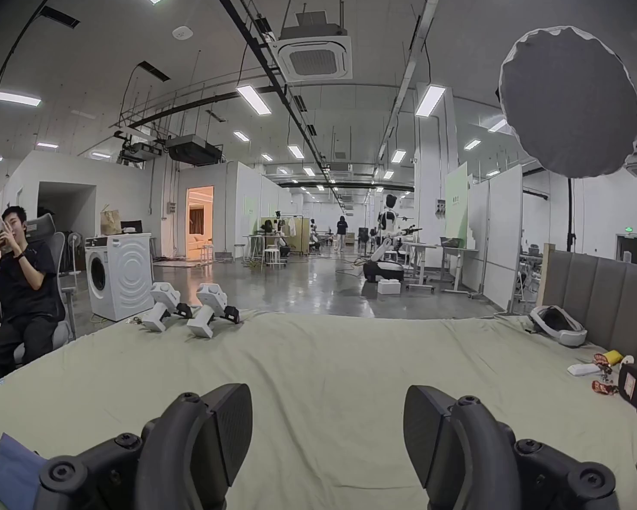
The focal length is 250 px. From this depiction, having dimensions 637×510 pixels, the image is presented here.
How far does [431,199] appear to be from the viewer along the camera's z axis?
563.5cm

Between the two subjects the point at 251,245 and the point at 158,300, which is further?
the point at 251,245

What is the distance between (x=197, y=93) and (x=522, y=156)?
947.3 centimetres

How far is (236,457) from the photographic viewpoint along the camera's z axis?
0.203 feet

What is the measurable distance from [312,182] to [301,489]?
767.8cm

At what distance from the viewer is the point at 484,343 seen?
69.2cm

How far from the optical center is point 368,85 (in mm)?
5528

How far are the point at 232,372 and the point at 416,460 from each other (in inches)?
23.42

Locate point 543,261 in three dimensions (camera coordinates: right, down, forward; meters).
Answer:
(1.165, -0.004, 0.917)

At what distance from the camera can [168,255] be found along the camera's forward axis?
6.699 metres

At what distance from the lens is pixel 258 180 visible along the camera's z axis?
24.948 ft

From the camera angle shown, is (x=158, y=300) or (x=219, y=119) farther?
(x=219, y=119)

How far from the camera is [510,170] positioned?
228.6cm

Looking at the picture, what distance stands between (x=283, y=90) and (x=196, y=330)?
5266 millimetres

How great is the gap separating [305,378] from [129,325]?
0.786 metres

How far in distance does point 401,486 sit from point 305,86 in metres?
7.555

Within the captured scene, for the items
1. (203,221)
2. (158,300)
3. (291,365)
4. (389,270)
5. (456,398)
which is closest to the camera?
(456,398)

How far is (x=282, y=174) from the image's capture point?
774.6 cm

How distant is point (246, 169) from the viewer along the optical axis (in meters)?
7.134

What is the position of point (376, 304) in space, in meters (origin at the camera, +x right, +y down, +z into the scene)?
(0.748, 0.626, 3.039)

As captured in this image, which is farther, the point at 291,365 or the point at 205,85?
the point at 205,85

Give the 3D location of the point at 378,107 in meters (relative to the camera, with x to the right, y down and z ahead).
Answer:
(1.604, -4.195, 6.027)

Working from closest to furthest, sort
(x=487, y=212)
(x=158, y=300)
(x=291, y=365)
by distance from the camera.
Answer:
(x=291, y=365)
(x=158, y=300)
(x=487, y=212)
